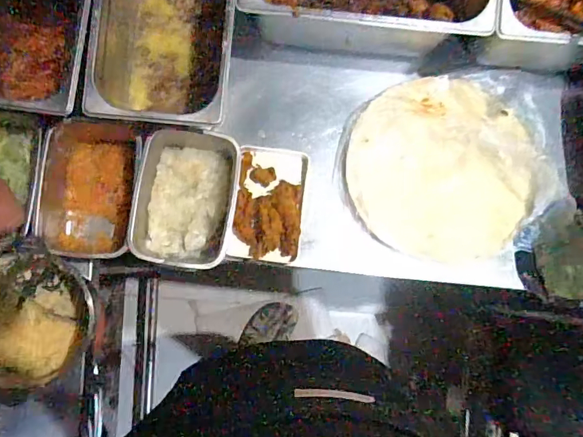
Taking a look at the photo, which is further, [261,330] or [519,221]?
[261,330]

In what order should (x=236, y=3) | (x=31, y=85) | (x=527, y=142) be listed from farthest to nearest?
(x=527, y=142) → (x=31, y=85) → (x=236, y=3)

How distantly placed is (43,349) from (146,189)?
0.260 m

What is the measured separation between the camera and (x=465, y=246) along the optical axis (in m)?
0.695

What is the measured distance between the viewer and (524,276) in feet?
2.288

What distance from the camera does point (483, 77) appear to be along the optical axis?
70.4 centimetres

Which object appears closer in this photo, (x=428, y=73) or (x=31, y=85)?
(x=31, y=85)

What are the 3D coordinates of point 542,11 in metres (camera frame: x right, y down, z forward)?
(0.364, -0.304, 0.721)

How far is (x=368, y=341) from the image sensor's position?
4.730ft

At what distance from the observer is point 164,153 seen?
64.5cm

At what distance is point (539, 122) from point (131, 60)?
23.89 inches

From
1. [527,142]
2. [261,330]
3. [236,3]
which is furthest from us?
[261,330]

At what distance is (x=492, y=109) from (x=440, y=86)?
8.2 cm

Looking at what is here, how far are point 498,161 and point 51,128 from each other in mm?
629

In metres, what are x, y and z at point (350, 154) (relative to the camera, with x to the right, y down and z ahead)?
(0.083, -0.093, 0.683)

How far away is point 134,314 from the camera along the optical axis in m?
1.333

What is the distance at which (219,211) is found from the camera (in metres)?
0.646

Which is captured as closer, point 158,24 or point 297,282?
point 158,24

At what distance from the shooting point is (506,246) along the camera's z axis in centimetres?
69.7

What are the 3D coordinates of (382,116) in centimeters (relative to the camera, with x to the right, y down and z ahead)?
(13.0, -15.0, 69.6)

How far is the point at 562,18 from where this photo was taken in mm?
719

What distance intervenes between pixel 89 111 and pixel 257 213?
25.9 cm

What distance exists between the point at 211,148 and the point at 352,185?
21.2 centimetres
